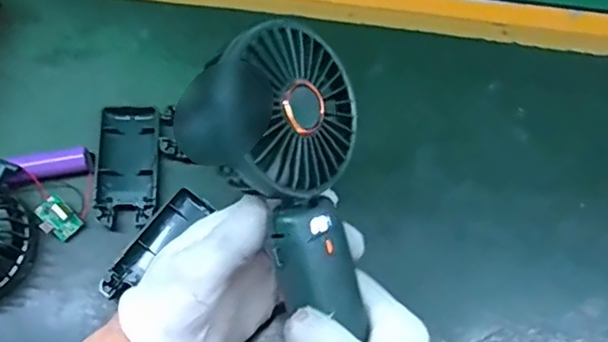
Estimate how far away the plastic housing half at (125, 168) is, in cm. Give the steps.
Edges: (118, 107), (113, 230)
Real span ≈ 9.2 cm
Span in pixels = √((118 - 113)² + (230 - 107)²) = 123 px
Focal length ≈ 560 px
Depth = focal length · real span / span in pixels = 560 · 9.2 / 123 = 41.9 cm
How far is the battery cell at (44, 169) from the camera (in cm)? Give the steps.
Edges: (6, 182), (93, 168)
Real span ≈ 6.5 cm
Span in pixels = √((93 - 6)² + (182 - 168)²) = 88 px
Depth = focal length · real span / span in pixels = 560 · 6.5 / 88 = 41.4 cm
